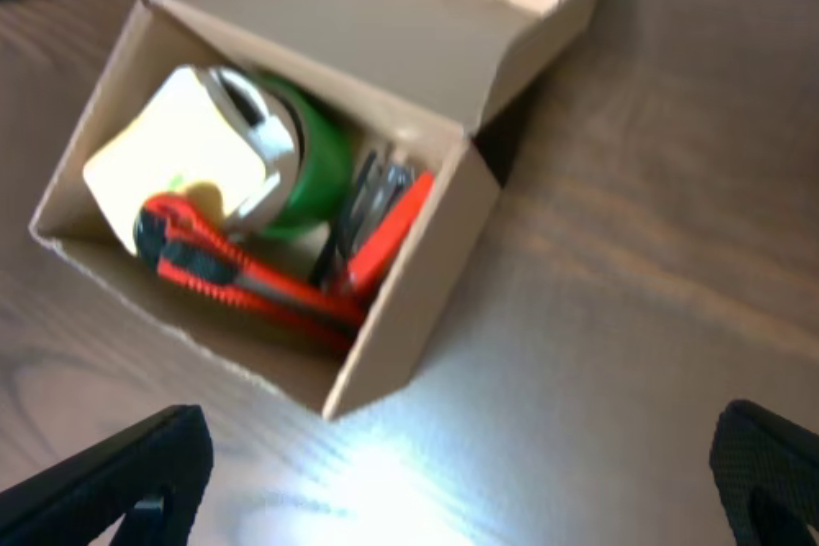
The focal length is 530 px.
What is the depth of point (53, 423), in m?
0.369
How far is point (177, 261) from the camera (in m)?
0.235
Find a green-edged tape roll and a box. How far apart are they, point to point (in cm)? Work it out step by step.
Green-edged tape roll: pixel (325, 176), depth ≈ 30.1 cm
Box: pixel (416, 45), depth ≈ 25.6 cm
Difference in the image plane ≈ 8.0 cm
Depth difference = 30.1 − 25.6 = 4.5 cm
Straight-line distance = √(difference in the image plane² + depth difference²) = √(8.0² + 4.5²) = 9.2 cm
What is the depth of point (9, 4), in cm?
42.2
